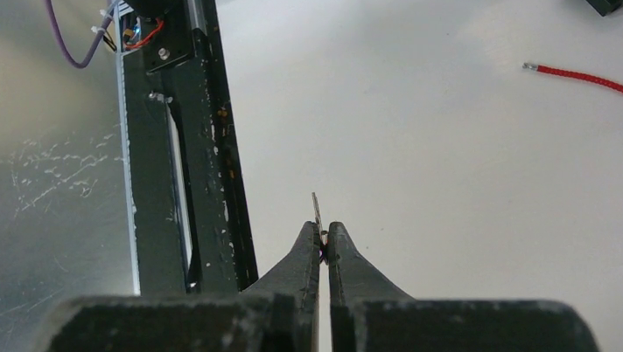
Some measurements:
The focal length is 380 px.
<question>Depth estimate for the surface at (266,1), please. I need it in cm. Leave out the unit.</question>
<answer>47.4</answer>
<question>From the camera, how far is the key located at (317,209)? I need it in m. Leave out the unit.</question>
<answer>0.375</answer>
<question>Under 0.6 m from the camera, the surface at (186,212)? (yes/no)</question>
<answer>yes</answer>
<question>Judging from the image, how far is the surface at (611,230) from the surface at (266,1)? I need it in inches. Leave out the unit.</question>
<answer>17.2</answer>
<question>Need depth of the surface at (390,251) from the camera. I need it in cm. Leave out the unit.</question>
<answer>35.0</answer>
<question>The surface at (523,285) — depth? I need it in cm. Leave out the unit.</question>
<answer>30.7</answer>
